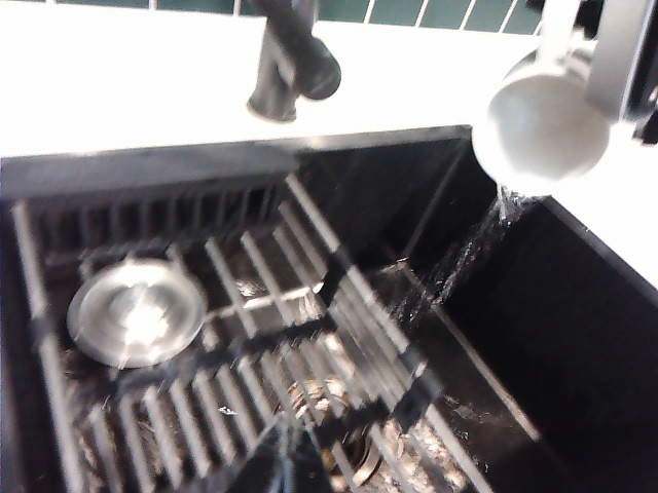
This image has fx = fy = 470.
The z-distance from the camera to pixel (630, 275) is 16.7 in.
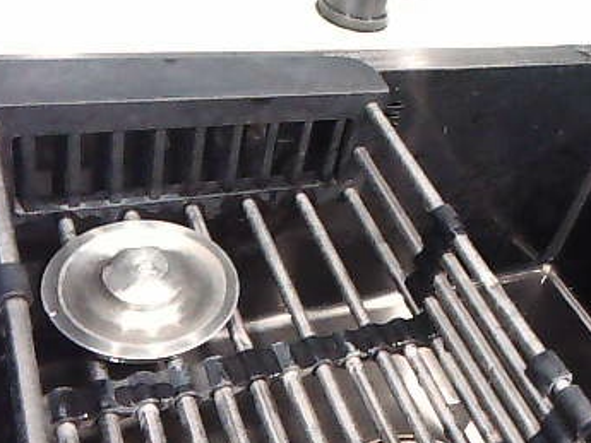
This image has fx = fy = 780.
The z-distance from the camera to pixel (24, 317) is 11.6 in.
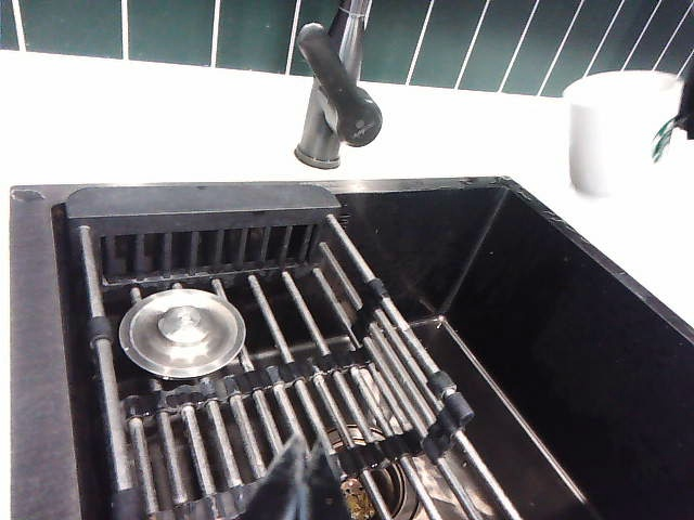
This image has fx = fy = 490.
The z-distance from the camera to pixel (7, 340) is 10.1 in.
